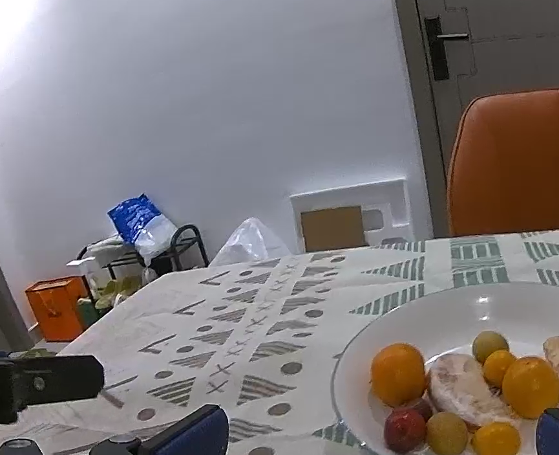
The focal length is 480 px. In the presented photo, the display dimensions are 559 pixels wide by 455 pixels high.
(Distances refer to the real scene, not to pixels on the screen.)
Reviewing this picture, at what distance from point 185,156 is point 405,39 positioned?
102.4 cm

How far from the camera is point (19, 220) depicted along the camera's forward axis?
2601 mm

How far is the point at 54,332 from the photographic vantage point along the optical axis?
258.6cm

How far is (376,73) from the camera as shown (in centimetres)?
167.8

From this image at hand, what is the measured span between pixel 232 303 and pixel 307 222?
1.349 m

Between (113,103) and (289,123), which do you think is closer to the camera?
(289,123)

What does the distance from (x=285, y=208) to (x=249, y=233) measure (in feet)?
0.671

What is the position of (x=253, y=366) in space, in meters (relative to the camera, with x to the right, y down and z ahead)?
(-0.024, 0.115, 0.397)

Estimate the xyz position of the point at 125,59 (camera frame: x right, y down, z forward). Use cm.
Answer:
(-71.7, -76.0, 202.3)

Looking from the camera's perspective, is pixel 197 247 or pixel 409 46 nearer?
pixel 409 46

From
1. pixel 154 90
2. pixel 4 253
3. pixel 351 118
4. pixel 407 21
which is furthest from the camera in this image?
pixel 4 253

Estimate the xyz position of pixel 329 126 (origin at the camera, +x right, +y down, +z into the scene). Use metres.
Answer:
(0.179, -0.384, 1.803)

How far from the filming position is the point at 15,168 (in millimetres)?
2490

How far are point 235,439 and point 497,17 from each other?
163.4 centimetres

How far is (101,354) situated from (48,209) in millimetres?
2248

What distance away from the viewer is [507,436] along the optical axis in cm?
22.1

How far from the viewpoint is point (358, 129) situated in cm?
176.6

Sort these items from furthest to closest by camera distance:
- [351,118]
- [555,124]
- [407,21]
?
[351,118] > [407,21] > [555,124]

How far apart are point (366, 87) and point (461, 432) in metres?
1.615

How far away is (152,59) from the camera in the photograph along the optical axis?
1976 millimetres

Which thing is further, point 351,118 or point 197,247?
point 197,247

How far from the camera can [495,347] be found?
0.302 metres

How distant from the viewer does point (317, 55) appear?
1.733 meters
